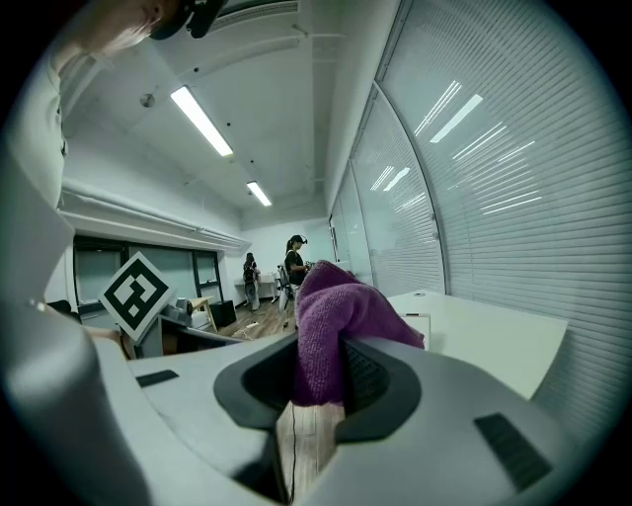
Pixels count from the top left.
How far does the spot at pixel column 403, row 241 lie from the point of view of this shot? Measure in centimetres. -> Roughly 103.4 cm from the viewpoint.
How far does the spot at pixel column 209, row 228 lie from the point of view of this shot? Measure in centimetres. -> Roughly 267.9 cm from the viewpoint.
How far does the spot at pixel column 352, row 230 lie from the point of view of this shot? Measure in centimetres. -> Roughly 238.7 cm from the viewpoint.
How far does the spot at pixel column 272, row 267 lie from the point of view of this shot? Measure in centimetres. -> Roughly 473.5 cm from the viewpoint.
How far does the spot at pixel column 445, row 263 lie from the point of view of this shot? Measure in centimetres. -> Roughly 65.1 cm from the viewpoint.
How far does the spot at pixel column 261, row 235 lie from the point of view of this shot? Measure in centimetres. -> Roughly 479.1 cm from the viewpoint.
